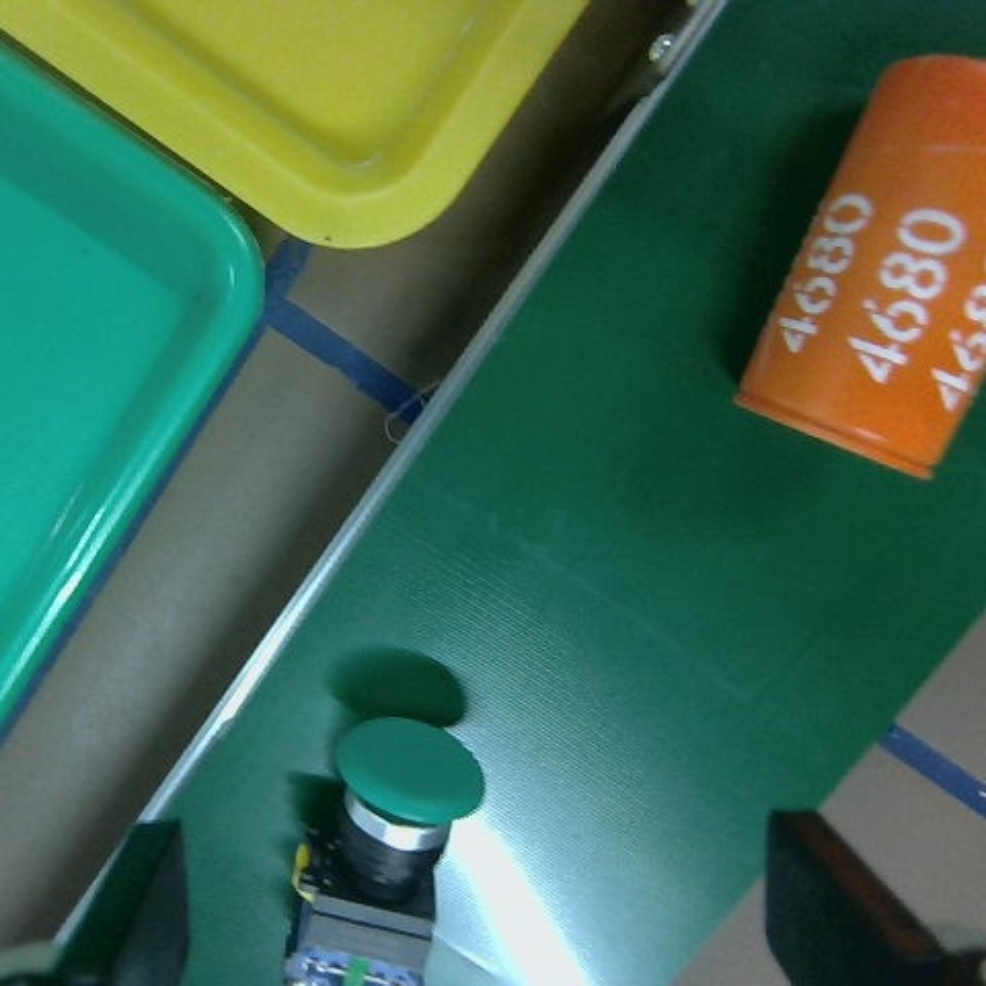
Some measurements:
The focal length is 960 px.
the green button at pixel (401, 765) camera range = 25 cm
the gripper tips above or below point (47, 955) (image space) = Above
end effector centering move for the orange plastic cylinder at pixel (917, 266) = Right 10 cm, up 10 cm
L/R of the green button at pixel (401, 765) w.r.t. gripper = Left
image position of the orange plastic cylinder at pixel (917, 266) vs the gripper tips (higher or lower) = Higher
